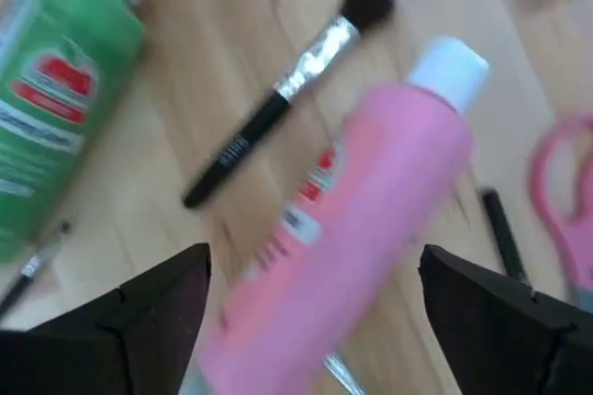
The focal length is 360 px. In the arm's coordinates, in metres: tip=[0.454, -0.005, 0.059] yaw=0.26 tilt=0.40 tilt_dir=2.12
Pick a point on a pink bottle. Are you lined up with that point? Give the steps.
Pink bottle: pixel (368, 209)
Going straight down, the gripper lands at: (315, 250)
Gap right in the picture ≈ 0.019 m
Gap up in the picture ≈ 0.016 m
Picture right, in the arm's axes = (cos(yaw), sin(yaw)) = (cos(0.26), sin(0.26)) = (0.966, 0.257)
Picture up, in the arm's axes = (-sin(yaw), cos(yaw)) = (-0.257, 0.966)
Move = gap right × picture right + gap up × picture up = 0.019 × (0.966, 0.257) + 0.016 × (-0.257, 0.966) = (0.014, 0.020) m
New position = tip + move = (0.454, -0.005) + (0.014, 0.020) = (0.468, 0.015) m
Length of the move = √(0.014² + 0.020²) = 0.024 m
Lined up (within 0.02 m)? 0.024 ≥ 0.02, so no
